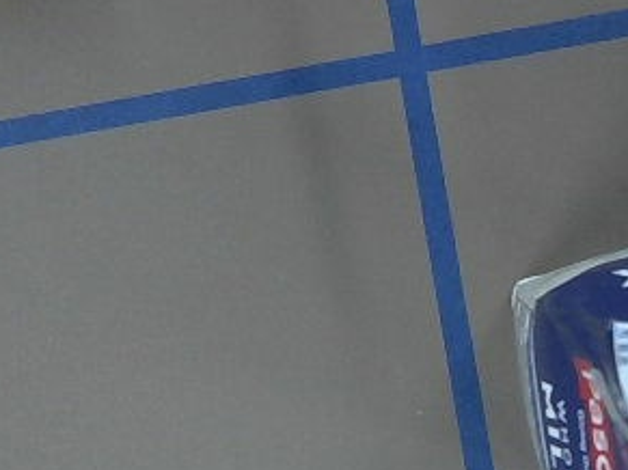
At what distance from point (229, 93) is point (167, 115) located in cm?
2.4

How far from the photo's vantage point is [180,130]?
37.5 cm

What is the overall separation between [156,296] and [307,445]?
3.03 inches

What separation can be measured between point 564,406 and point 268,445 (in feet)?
0.536

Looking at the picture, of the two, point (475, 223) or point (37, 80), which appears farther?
point (37, 80)

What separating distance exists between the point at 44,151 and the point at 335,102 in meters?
0.109

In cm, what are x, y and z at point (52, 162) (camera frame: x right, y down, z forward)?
(-9.5, -2.7, 38.2)

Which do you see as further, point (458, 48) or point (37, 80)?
point (37, 80)

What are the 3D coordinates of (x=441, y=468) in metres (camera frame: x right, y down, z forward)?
(0.045, 0.084, 0.357)

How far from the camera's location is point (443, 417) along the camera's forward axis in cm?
35.7

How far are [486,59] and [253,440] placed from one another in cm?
16.1

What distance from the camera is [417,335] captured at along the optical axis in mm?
359

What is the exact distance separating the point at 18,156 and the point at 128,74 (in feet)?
0.166

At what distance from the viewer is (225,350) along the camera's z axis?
370mm

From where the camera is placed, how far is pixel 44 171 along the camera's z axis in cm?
38.2

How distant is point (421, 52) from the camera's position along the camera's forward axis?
361 mm

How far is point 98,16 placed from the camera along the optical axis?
0.380 metres

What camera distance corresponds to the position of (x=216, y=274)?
371 mm

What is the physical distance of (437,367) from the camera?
0.358 metres

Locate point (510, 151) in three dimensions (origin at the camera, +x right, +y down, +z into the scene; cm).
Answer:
(7.0, -3.0, 35.5)
